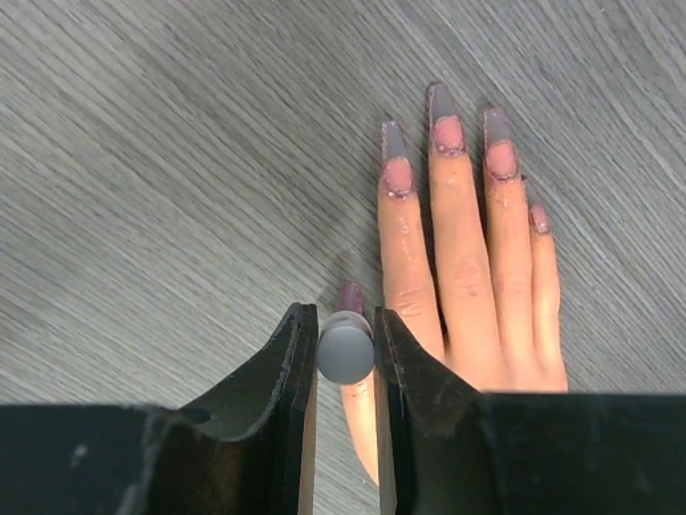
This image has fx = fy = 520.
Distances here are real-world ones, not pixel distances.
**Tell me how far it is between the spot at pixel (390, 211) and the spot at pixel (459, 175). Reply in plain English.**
A string stretched from the spot at pixel (390, 211) to the spot at pixel (459, 175) would measure 2.5 centimeters.

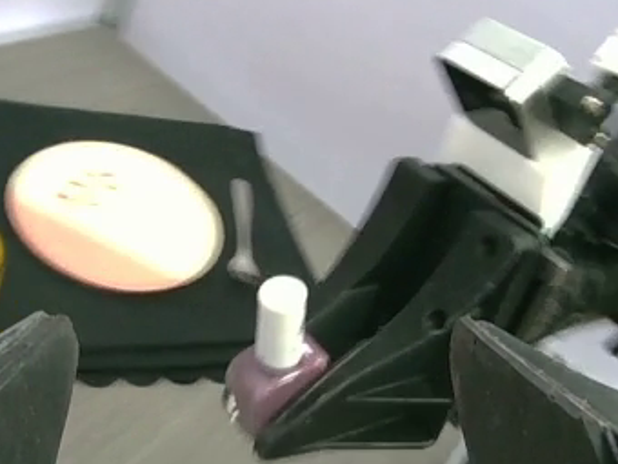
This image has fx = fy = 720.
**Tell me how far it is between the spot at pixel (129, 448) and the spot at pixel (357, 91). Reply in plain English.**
A string stretched from the spot at pixel (129, 448) to the spot at pixel (357, 91) would measure 50.4 centimeters.

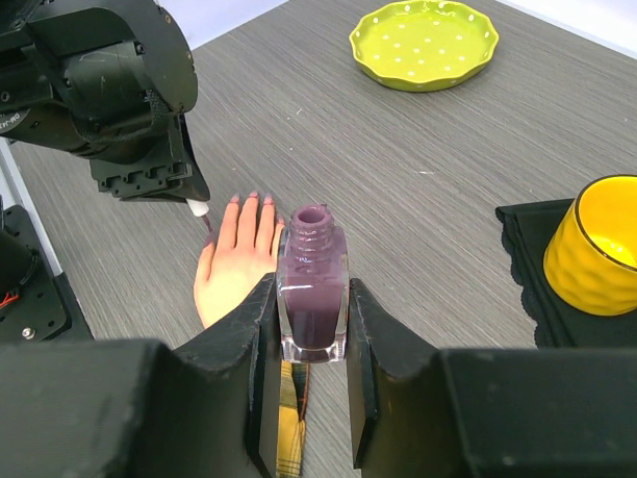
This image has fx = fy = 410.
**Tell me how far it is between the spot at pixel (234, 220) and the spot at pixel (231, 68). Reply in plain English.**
A string stretched from the spot at pixel (234, 220) to the spot at pixel (231, 68) would measure 29.8 centimeters.

